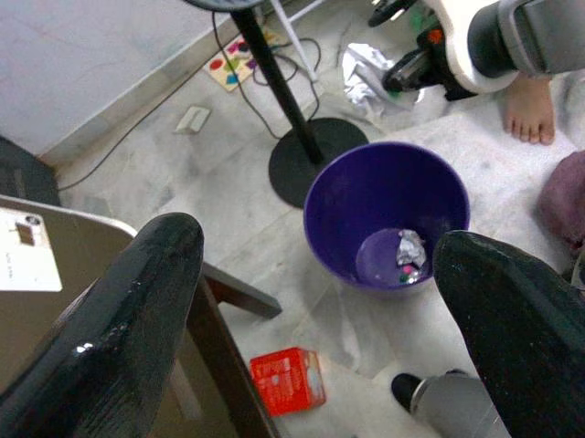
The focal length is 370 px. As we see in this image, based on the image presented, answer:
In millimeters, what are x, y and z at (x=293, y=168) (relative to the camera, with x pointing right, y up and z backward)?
(-1, 138, -1003)

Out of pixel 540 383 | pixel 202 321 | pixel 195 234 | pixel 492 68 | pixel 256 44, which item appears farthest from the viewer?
pixel 256 44

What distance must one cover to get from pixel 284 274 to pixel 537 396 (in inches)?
33.97

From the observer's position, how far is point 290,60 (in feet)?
3.90

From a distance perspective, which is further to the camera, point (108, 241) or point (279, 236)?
point (279, 236)

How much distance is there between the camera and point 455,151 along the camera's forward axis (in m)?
0.92

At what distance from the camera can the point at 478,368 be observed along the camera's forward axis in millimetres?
84

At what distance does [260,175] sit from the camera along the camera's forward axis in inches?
41.38

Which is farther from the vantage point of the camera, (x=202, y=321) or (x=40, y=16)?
(x=40, y=16)

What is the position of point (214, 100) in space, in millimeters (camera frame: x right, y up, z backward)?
(-264, 394, -1226)

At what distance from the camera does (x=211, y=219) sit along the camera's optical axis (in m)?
1.05

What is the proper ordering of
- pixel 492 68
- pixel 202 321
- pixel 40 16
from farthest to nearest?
pixel 40 16 → pixel 202 321 → pixel 492 68

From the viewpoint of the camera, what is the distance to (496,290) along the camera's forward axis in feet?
0.25

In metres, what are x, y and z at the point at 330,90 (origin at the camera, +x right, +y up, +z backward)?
(0.107, 0.380, -1.091)

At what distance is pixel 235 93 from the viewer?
121.0cm

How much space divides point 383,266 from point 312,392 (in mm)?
303

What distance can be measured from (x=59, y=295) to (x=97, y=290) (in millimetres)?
283

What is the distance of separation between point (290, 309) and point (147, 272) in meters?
0.84

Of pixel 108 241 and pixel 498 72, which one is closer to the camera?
pixel 498 72

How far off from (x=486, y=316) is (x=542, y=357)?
17 mm

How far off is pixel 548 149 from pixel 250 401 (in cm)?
85.6

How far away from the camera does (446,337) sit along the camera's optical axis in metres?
0.76

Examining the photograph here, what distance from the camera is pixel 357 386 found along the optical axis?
30.45 inches
